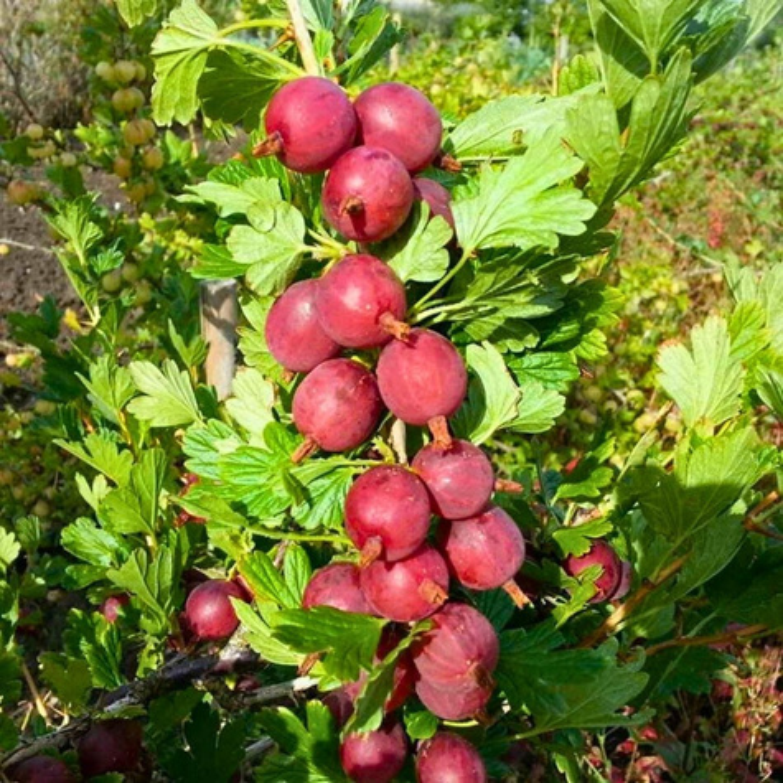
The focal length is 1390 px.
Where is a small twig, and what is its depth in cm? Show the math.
Location: (706, 640)
Edges: (645, 651), (765, 628)
Apparent size = sqrt((765 - 645)^2 + (651 - 628)^2) = 122 px
Actual size: about 3.2 cm
Depth = focal length * actual size / apparent size = 1390 * 3.2 / 122 = 36.5 cm
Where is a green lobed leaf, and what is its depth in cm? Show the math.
Location: (569, 683)
Edges: (496, 670), (648, 716)
Apparent size = sqrt((648 - 496)^2 + (716 - 670)^2) = 159 px
Actual size: about 3.6 cm
Depth = focal length * actual size / apparent size = 1390 * 3.6 / 159 = 31.5 cm
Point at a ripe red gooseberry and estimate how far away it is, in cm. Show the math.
Location: (422, 378)
Edges: (411, 332), (442, 444)
Apparent size = sqrt((442 - 411)^2 + (444 - 332)^2) = 116 px
Actual size: about 2.4 cm
Depth = focal length * actual size / apparent size = 1390 * 2.4 / 116 = 28.8 cm
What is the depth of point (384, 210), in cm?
28.2
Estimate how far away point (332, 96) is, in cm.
28.3
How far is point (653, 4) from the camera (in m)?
0.277
